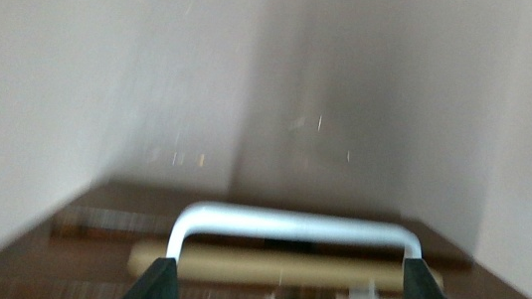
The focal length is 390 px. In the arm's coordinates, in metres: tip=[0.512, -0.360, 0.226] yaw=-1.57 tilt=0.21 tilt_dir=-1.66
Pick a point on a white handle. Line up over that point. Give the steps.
White handle: pixel (292, 224)
Where the gripper would land: (256, 161)
Offset right in the image ≈ 0.013 m
Offset up in the image ≈ -0.011 m
Image right, in the arm's axes = (cos(yaw), sin(yaw)) = (cos(-1.57), sin(-1.57)) = (0.001, -1.000)
Image up, in the arm's axes = (-sin(yaw), cos(yaw)) = (1.000, 0.001)
Move = offset right · image right + offset up · image up = 0.013 · (0.001, -1.000) + (-0.011) · (1.000, 0.001) = (-0.011, -0.013) m
New position = tip + move = (0.512, -0.360) + (-0.011, -0.013) = (0.501, -0.373) m
Length of the move = √((-0.011)² + (-0.013)²) = 0.017 m
Lined up before the move (within 0.02 m)? 0.017 < 0.02, so yes
